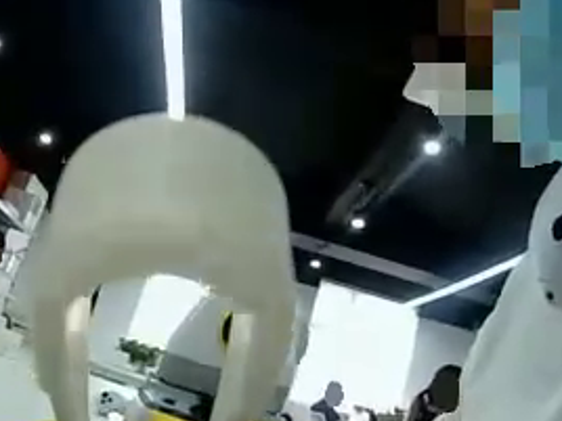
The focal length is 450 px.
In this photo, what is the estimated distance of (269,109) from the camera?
349.0 cm

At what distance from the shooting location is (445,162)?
3.63 m

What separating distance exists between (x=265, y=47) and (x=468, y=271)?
401.9 cm

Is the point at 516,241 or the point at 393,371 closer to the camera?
the point at 516,241

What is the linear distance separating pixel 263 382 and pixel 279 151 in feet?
13.15

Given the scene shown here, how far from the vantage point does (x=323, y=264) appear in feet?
19.83

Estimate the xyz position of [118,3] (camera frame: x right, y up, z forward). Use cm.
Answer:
(-96.7, 137.2, 251.9)

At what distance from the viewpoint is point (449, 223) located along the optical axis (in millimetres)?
4521

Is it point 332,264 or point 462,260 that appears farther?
point 332,264

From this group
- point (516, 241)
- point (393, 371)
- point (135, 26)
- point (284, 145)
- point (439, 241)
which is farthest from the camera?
point (393, 371)

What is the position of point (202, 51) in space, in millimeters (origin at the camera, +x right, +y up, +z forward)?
(-505, 1126, 2961)

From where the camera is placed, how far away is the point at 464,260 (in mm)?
5191

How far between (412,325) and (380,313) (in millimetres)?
545

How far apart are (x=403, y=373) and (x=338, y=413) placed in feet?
5.36

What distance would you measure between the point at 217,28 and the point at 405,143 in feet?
5.47

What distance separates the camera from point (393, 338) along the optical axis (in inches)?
241.69

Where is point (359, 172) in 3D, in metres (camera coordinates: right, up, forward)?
(0.736, 0.342, 4.042)

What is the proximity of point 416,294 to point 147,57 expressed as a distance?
15.928 ft

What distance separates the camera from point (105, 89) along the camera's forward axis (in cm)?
343.3

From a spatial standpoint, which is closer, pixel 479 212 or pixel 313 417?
pixel 479 212

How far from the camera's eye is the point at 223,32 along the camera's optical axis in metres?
2.77

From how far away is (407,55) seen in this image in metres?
2.69

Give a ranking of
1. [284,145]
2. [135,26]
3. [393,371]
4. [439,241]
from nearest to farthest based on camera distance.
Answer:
[135,26], [284,145], [439,241], [393,371]
